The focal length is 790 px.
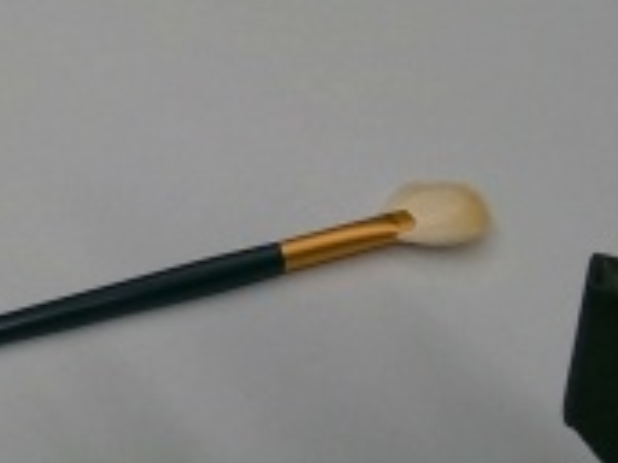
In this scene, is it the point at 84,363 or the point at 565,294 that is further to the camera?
the point at 565,294

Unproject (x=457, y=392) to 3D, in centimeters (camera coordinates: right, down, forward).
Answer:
(3.1, 3.5, 17.7)

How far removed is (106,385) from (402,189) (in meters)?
0.095

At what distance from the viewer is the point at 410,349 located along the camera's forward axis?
183mm

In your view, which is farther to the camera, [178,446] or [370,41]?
[370,41]

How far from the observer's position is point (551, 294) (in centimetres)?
19.7

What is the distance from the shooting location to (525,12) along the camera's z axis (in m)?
0.281

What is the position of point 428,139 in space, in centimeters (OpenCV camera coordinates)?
(3.3, -2.6, 23.3)

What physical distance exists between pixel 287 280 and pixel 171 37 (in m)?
0.108

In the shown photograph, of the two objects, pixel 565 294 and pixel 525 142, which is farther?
pixel 525 142

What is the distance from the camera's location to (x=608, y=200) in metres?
0.222

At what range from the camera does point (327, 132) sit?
0.760 ft

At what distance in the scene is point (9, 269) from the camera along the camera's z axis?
188mm

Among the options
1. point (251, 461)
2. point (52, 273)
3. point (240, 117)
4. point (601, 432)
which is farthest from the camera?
point (240, 117)

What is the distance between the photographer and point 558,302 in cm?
19.7

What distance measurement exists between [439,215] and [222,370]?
0.070m

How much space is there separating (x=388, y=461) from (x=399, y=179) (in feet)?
0.275

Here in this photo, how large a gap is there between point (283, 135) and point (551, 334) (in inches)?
3.53

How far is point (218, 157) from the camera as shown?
22.0cm

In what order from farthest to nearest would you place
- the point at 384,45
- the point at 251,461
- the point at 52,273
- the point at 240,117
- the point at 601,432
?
the point at 384,45 → the point at 240,117 → the point at 52,273 → the point at 251,461 → the point at 601,432

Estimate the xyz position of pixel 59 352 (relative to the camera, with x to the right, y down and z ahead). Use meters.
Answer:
(-0.057, 0.028, 0.173)

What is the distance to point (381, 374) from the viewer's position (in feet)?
0.584

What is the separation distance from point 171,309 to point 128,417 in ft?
0.098
